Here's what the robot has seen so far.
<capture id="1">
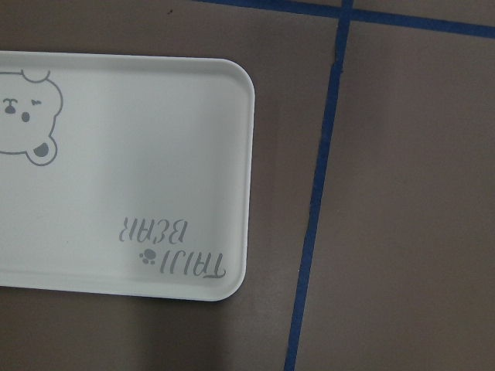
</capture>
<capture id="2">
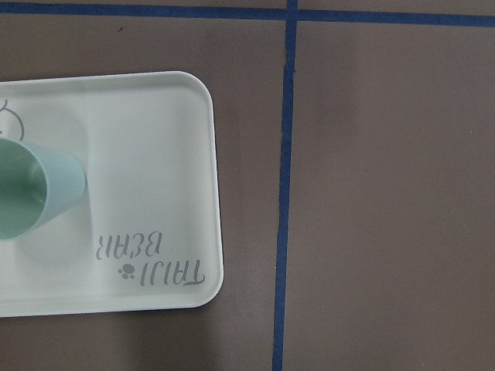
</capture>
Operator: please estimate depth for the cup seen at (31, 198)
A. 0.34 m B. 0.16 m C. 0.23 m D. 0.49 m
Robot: A
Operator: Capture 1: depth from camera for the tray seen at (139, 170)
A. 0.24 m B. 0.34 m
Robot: B
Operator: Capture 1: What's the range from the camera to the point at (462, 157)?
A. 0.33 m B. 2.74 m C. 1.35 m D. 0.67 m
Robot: A
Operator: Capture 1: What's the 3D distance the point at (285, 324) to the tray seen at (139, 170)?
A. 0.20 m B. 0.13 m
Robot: A
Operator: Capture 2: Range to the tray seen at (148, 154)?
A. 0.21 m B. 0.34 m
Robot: B
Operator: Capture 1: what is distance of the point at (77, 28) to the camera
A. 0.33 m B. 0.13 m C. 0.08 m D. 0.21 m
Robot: A
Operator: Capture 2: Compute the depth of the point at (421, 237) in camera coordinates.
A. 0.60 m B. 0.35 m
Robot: B
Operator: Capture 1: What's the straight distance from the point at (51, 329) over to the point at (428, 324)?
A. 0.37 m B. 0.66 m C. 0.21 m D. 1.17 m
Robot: A
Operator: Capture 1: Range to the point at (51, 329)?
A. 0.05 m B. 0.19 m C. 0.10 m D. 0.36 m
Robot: D
